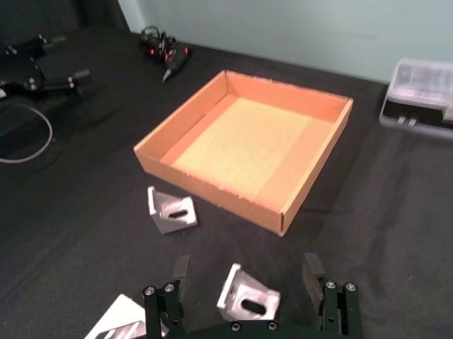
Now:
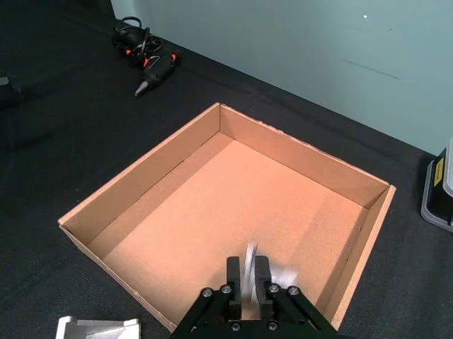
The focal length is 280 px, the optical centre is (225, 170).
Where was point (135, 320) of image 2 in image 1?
[189, 197]
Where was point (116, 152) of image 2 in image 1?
[157, 118]
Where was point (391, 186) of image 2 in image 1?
[348, 101]
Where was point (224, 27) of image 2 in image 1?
[223, 26]
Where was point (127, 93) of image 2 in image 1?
[157, 81]
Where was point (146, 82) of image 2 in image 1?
[169, 71]
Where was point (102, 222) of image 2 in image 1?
[158, 153]
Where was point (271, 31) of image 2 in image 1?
[262, 21]
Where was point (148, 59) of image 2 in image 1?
[168, 54]
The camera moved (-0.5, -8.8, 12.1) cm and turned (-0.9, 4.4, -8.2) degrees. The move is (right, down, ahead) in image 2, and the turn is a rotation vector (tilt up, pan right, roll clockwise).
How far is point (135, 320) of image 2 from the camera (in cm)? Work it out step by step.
Same point in image 1: (189, 197)
Lens distortion: small
Corrected for the turn = (189, 197) rotated by (0.9, -4.4, 8.2) degrees = (164, 186)
Shift in y = 186 − 320 = -134 px
Pixels from centre = 186 − 170 = 16 px
Depth = (focal length × move down − pixels from centre × move ahead) / shift = (280 × (-8.8) − 16 × 12.1) / (-134) = (-2464 − 193.6) / (-134) = -2657.6 / (-134) = 19.8 cm
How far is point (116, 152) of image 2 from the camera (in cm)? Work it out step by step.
Same point in image 1: (157, 118)
Lens distortion: small
Corrected for the turn = (157, 118) rotated by (0.9, -4.4, 8.2) degrees = (142, 101)
Shift in y = 101 − 152 = -51 px
Pixels from centre = 101 − 170 = -69 px
Depth = (focal length × move down − pixels from centre × move ahead) / shift = (280 × (-8.8) − (-69) × 12.1) / (-51) = (-2464 − (-834.9)) / (-51) = -1629.1 / (-51) = 31.9 cm
